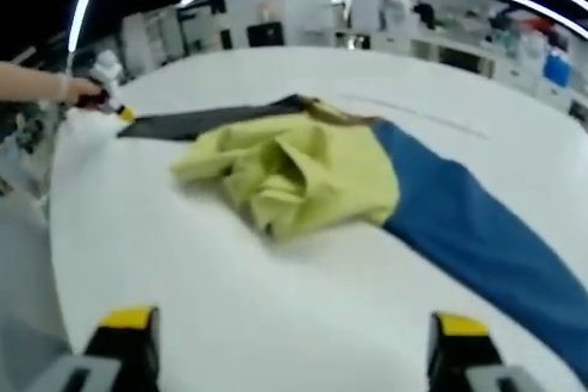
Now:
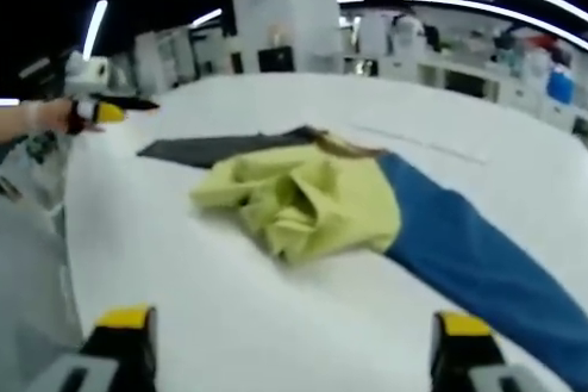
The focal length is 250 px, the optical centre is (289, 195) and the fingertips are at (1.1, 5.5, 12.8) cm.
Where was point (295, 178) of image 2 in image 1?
[283, 143]
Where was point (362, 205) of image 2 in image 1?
[356, 174]
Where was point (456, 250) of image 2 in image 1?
[458, 225]
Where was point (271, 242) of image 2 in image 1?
[256, 214]
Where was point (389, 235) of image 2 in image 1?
[387, 207]
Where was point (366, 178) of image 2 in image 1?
[359, 145]
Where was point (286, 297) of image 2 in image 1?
[275, 275]
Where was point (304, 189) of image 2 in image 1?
[292, 156]
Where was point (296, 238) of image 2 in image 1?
[285, 210]
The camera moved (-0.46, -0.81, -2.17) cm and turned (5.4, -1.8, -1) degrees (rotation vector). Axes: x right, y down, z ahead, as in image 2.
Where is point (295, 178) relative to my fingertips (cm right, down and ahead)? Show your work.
Same point in image 1: (283, 143)
Lens distortion: small
With the camera's turn undone = (283, 143) rotated by (-5.4, 1.8, 1) degrees = (292, 167)
Shift in y = 167 - 178 = -11 px
Pixels from centre = 167 - 195 = -28 px
Depth = (focal length * move down - pixels from centre * move ahead) / shift = (250 * (-0.81) - (-28) * (-2.17)) / (-11) = (-202.5 - 60.76) / (-11) = -263.26 / (-11) = 23.9 cm
Right of the camera = (x - centre x) * depth / focal length = (295 - 289) * 23.9 / 250 = 0.6 cm
Down from the camera = (y - centre y) * depth / focal length = (178 - 195) * 23.9 / 250 = -1.6 cm
From the fingertips = (right, down, depth) - fingertips = (0.6, -1.6, 23.9) - (1.1, 5.5, 12.8) = (-0.5, -7.1, 11.1) cm
Would closing now pinch that exact spot? no
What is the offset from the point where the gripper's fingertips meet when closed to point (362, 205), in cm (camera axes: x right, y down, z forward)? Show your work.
Same point in image 1: (356, 174)
Lens distortion: small
With the camera's turn undone = (356, 174) rotated by (-5.4, 1.8, 1) degrees = (364, 199)
Shift in y = 199 - 205 = -6 px, too small to triangulate
Estimated depth ~ 27.9 cm
Right of the camera ~ 8.4 cm
Down from the camera ~ 1.2 cm
From the fingertips = (right, down, depth) - fingertips = (8.4, 1.2, 27.9) - (1.1, 5.5, 12.8) = (7.3, -4.3, 15.1) cm
Would closing now pinch that exact spot? no
